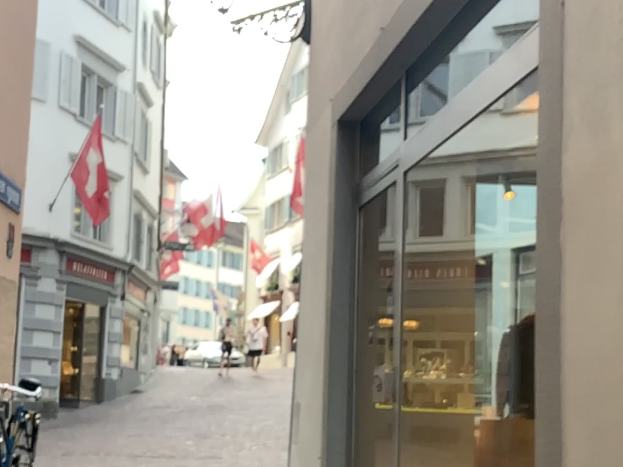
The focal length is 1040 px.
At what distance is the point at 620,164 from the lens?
9.59 feet

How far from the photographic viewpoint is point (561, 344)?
3.22 meters

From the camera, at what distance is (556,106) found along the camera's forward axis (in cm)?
339

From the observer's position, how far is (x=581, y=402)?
306 cm

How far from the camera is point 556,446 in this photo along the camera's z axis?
126 inches
